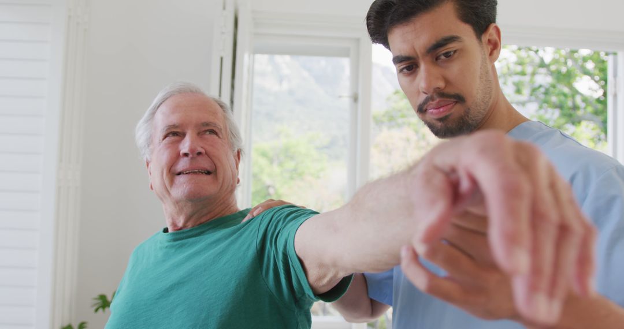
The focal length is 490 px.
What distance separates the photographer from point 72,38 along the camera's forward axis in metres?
2.28

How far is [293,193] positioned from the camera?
2.82 meters

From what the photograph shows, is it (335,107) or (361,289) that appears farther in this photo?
(335,107)

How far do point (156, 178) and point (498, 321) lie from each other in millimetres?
922

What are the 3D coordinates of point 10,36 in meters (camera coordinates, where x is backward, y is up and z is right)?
(-2.18, 0.57, -1.36)

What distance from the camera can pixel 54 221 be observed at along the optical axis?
2.17 meters

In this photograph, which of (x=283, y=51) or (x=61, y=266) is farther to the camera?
(x=283, y=51)

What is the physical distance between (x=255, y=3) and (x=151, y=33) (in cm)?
60

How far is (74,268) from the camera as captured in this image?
237cm

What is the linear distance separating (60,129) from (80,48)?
43 centimetres

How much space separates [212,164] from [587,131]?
4834 millimetres

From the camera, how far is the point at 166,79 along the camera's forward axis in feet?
8.81

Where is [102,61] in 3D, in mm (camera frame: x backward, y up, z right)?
(-2682, 570, -1158)

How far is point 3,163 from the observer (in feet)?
7.02

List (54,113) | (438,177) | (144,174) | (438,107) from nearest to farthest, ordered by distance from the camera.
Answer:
(438,177)
(438,107)
(54,113)
(144,174)

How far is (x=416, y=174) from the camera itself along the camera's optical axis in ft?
1.51

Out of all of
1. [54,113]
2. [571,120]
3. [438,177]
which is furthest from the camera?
[571,120]

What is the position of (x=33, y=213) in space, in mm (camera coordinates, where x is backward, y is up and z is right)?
(-2160, -220, -1239)

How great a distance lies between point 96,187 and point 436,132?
2095 millimetres

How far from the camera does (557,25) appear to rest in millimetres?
2807

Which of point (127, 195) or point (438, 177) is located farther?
point (127, 195)

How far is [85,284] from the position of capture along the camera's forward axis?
2592 mm

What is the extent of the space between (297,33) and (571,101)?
3.56m
